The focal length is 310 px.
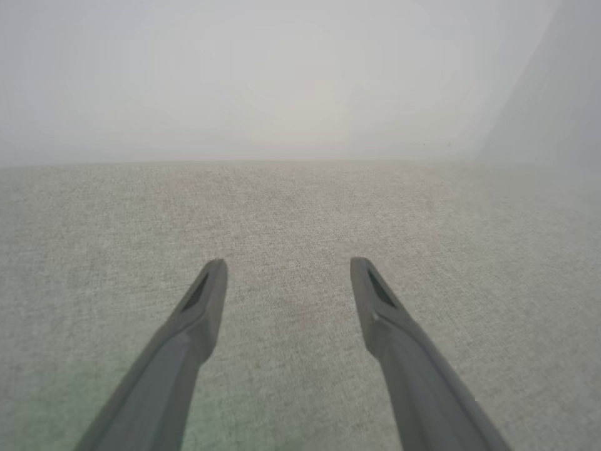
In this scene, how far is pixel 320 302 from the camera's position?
0.532 ft

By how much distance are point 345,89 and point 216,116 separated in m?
0.191

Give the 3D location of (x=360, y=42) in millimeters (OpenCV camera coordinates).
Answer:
(81, -247, 412)

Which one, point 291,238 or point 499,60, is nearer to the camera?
point 291,238

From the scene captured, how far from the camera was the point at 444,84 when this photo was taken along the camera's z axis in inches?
20.46

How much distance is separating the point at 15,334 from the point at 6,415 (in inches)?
1.42

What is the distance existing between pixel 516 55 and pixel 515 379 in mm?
627

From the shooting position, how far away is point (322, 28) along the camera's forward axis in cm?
38.0

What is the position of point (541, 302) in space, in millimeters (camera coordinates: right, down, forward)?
(138, 44, 179)

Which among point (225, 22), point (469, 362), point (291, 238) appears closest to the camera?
point (469, 362)

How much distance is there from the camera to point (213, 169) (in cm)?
25.1

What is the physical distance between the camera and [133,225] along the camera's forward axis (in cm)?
18.9

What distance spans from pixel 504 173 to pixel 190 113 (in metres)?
0.365

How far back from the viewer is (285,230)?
0.656 ft

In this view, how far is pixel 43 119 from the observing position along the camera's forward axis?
0.317 m

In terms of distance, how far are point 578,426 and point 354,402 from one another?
3.91 inches

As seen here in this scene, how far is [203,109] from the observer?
1.253 ft

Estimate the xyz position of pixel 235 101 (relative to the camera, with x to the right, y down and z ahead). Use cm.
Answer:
(-8.4, -15.8, 39.1)

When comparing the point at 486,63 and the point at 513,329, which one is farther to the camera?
the point at 486,63

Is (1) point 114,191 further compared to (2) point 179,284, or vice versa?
(1) point 114,191

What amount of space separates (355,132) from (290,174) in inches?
11.23

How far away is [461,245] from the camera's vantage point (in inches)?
8.22

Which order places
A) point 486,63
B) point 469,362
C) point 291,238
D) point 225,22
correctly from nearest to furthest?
1. point 469,362
2. point 291,238
3. point 225,22
4. point 486,63
